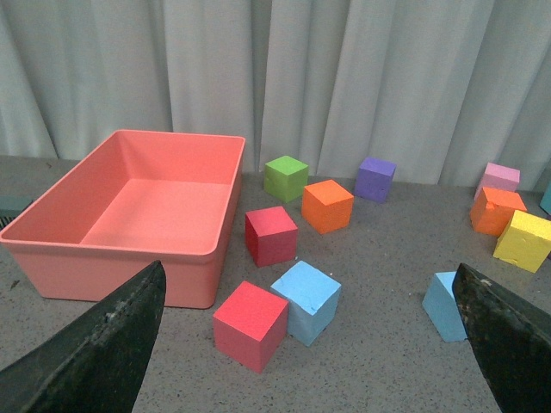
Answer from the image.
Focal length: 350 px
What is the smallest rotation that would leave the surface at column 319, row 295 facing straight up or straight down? ~1 deg
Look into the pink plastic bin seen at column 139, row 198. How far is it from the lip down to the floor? ~10 centimetres
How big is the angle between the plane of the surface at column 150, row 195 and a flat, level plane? ~1 deg
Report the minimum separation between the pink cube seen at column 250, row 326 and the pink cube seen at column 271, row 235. ~9 centimetres
